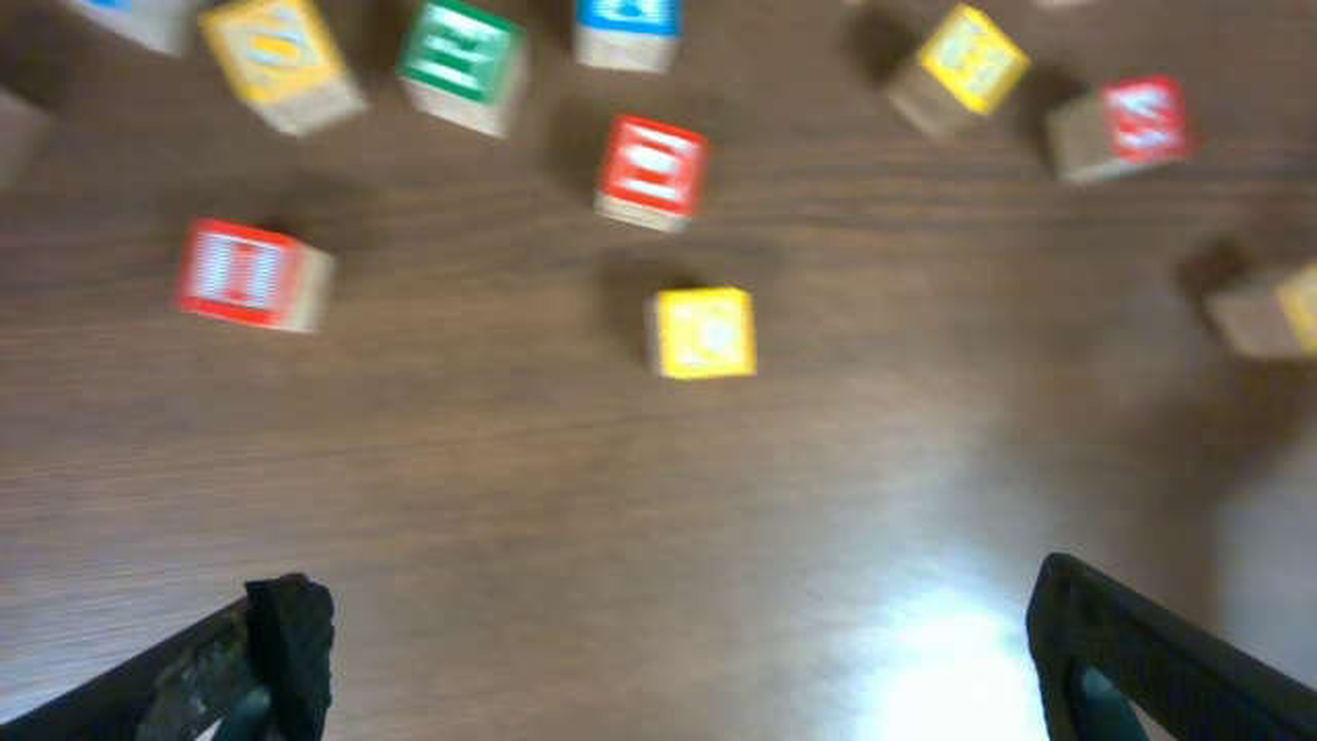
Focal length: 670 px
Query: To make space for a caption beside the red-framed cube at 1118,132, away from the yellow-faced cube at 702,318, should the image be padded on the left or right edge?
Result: right
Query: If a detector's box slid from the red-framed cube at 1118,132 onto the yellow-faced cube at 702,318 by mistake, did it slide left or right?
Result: left
